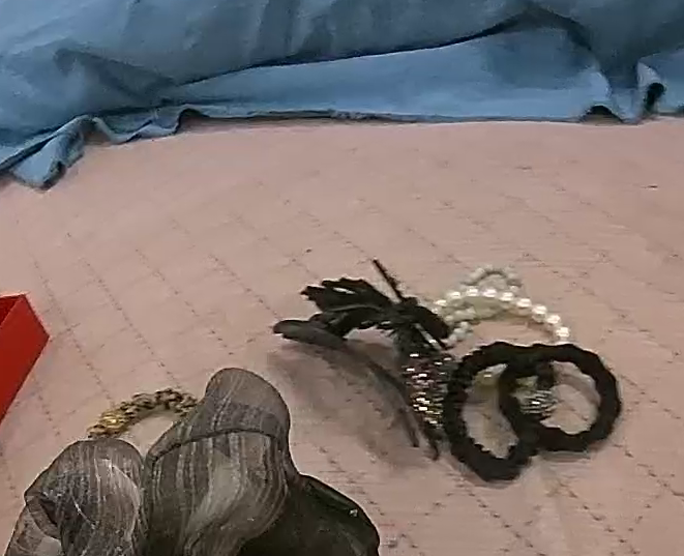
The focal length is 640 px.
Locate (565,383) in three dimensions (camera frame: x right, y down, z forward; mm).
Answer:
(104, 44, 279)

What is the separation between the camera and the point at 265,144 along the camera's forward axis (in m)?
0.517

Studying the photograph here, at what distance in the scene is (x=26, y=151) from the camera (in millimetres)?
570

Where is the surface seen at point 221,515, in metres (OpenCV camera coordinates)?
(-0.019, 0.038, 0.095)

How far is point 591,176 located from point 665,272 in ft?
0.345

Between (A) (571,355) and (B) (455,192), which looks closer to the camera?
(A) (571,355)

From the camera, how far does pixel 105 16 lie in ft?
1.813

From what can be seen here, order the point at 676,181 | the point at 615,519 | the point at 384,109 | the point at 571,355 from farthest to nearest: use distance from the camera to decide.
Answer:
the point at 384,109 → the point at 676,181 → the point at 571,355 → the point at 615,519

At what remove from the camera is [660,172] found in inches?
15.94

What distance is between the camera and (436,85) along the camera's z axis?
52.3 cm

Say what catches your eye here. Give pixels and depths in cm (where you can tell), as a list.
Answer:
- black scrunchie (536, 410): 25.1 cm
- grey-brown scrunchie (174, 545): 9.6 cm
- pearl bracelet (505, 306)

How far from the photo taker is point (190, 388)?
31.0 centimetres

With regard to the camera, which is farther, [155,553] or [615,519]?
[615,519]

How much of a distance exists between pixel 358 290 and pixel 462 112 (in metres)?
0.267

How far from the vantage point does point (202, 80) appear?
0.588 meters

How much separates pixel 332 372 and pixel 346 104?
30.6 cm

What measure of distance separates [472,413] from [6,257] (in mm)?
384

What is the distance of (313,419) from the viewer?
28.3 cm
